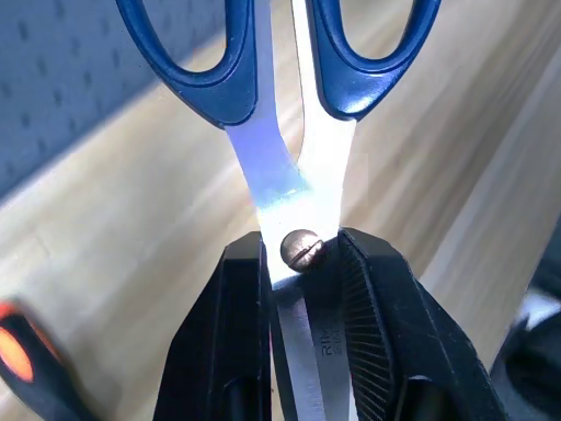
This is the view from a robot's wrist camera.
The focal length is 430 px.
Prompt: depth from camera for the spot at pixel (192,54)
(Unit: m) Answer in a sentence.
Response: Relative to the camera, the spot at pixel (192,54) sits at a depth of 0.354m.

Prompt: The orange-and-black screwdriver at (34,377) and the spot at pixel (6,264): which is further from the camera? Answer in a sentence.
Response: Depth comparison of the orange-and-black screwdriver at (34,377) and the spot at pixel (6,264): the farther is the spot at pixel (6,264).

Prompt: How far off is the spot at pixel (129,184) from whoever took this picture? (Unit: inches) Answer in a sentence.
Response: In camera coordinates, the spot at pixel (129,184) has a depth of 11.1in.

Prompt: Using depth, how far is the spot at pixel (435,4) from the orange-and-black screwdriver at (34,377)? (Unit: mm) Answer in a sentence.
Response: distance from the spot at pixel (435,4) to the orange-and-black screwdriver at (34,377) is roughly 225mm

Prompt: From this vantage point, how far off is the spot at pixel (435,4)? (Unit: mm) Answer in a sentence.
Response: Along the camera's viewing axis, the spot at pixel (435,4) is 90mm out.

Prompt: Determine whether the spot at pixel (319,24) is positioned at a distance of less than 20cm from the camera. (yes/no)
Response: Yes.

